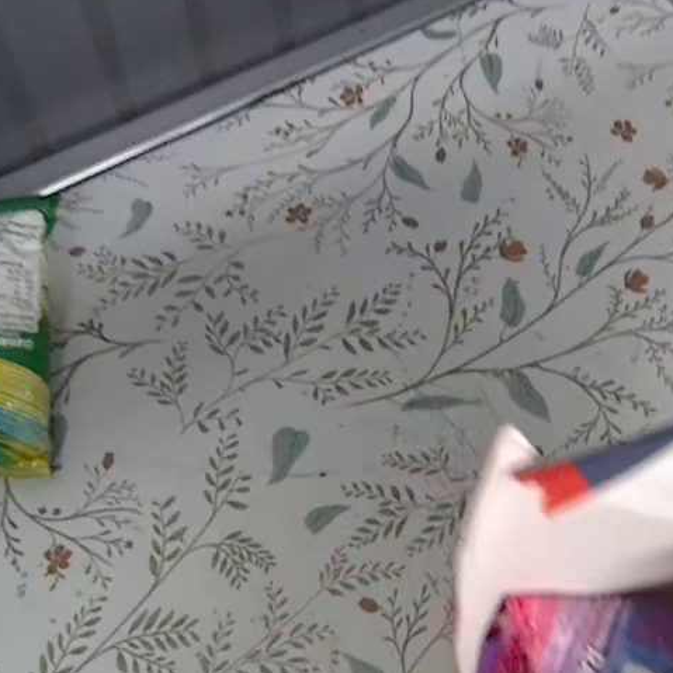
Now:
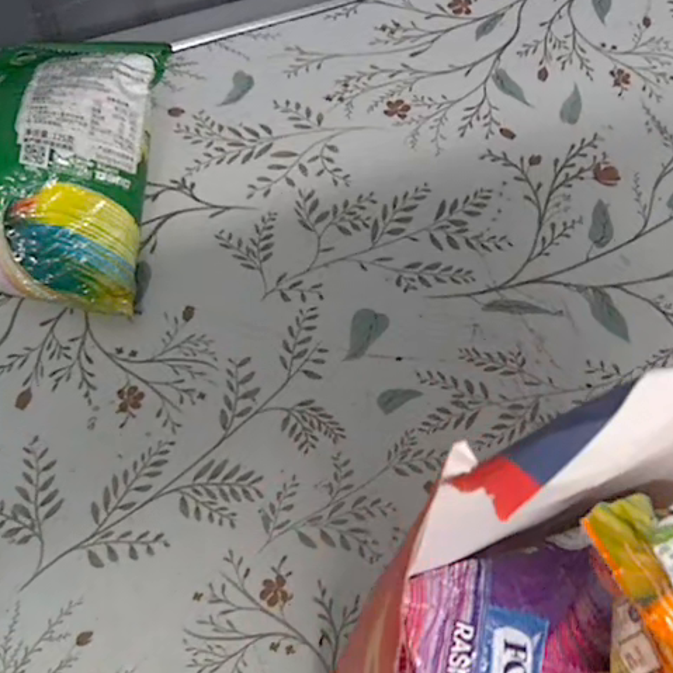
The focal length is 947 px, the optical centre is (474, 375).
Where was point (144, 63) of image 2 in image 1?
[34, 218]
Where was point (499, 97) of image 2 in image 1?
[399, 186]
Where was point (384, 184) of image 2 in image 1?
[292, 295]
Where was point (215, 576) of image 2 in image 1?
out of view
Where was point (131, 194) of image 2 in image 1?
[35, 352]
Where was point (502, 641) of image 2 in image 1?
moved
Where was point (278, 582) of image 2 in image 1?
out of view
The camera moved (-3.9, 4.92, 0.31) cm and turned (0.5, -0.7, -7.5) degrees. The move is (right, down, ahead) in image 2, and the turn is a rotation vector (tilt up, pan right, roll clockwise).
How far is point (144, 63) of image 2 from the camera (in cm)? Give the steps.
Match in image 1: (34, 218)
Lens distortion: small, but non-square pixels can throw off triangulation
Depth ≈ 47.8 cm
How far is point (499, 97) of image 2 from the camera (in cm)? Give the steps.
Match in image 1: (399, 186)
Lens distortion: small, but non-square pixels can throw off triangulation
Depth ≈ 56.3 cm
